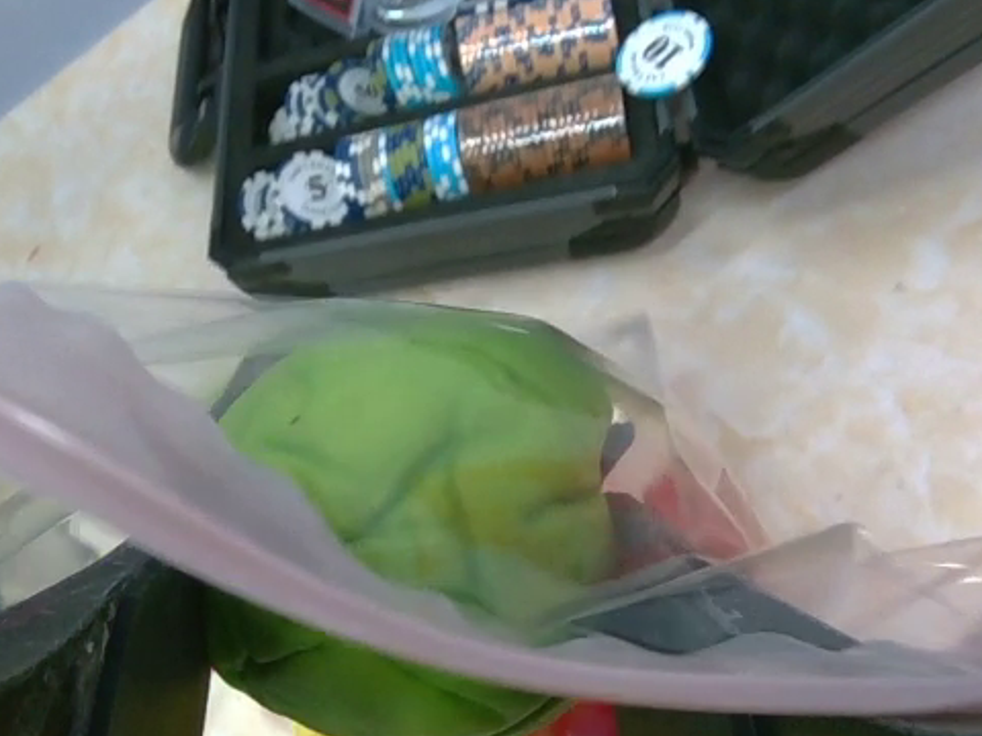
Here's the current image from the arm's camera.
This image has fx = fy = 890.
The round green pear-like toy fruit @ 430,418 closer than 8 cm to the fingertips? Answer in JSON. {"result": true}
